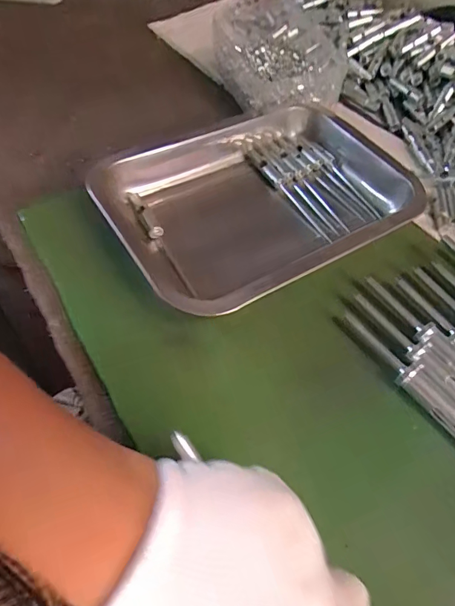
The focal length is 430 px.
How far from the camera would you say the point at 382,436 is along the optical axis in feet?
0.933

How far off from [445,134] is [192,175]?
0.273 m

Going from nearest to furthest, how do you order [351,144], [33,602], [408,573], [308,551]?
[308,551] < [408,573] < [33,602] < [351,144]

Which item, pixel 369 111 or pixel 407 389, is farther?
pixel 369 111

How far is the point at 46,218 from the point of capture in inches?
15.06

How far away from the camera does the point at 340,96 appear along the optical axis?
498 mm

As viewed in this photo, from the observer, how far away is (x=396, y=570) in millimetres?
246

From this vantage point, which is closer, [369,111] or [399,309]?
[399,309]

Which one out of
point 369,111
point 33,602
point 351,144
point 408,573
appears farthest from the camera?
point 369,111

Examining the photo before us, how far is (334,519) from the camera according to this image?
0.845ft

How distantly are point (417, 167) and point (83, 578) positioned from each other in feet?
1.454

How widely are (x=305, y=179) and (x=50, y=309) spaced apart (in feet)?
0.873

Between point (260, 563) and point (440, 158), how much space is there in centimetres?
42.7

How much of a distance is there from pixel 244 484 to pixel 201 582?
0.126 feet

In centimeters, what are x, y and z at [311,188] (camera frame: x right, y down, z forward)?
(8.3, -11.3, 42.8)

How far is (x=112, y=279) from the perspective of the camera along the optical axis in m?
0.349

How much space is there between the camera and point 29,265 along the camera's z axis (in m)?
0.366

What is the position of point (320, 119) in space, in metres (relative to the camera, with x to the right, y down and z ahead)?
(0.094, -0.185, 0.441)

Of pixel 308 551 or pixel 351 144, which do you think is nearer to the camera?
pixel 308 551

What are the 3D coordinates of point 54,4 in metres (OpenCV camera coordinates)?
(-0.246, -0.425, 0.629)

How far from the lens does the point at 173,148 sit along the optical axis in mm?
408

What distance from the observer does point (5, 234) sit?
0.377m

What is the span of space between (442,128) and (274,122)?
0.183 meters
